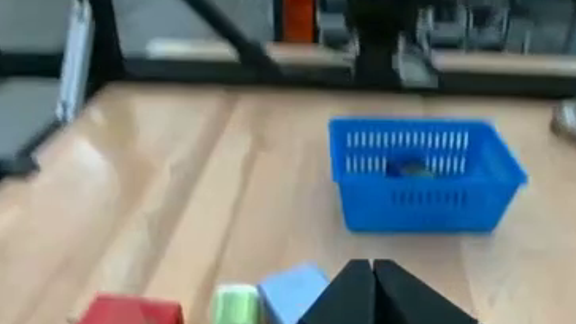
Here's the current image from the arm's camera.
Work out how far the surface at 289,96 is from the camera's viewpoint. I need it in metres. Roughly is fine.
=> About 0.68 m.
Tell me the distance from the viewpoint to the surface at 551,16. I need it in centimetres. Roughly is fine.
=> The depth is 247 cm.
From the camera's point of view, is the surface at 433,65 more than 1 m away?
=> nope
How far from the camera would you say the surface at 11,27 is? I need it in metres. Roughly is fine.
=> The camera is 3.15 m from the surface at 11,27.
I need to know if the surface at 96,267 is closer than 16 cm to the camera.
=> nope
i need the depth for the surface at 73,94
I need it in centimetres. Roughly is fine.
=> The surface at 73,94 sits about 63 cm away.
